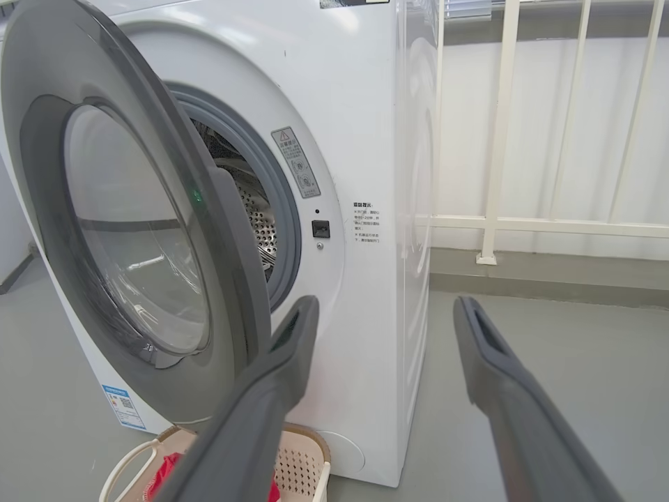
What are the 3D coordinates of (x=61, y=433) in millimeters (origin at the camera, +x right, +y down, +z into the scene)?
(-583, 390, 773)

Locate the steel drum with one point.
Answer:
[257,217]

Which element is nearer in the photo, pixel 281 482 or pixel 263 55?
pixel 263 55

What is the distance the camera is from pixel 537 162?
1.059m

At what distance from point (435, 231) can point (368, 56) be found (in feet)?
3.277

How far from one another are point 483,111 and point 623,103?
0.410 m

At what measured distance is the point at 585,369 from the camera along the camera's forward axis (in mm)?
752

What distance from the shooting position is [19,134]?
458mm

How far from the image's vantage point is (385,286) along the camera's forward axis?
40.2 centimetres

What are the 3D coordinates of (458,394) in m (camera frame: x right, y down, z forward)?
(0.273, 0.317, 0.728)

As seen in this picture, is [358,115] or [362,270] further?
[362,270]

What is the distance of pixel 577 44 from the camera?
2.910ft

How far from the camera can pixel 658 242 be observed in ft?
3.433

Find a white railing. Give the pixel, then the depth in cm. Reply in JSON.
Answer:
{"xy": [501, 139], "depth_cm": 99.3}

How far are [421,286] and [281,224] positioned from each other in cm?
33.1

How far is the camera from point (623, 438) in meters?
0.574

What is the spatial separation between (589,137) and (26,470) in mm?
1625

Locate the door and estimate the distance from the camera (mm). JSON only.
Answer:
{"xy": [235, 278], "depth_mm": 267}

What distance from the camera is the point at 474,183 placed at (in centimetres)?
114.0

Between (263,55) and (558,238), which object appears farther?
(558,238)
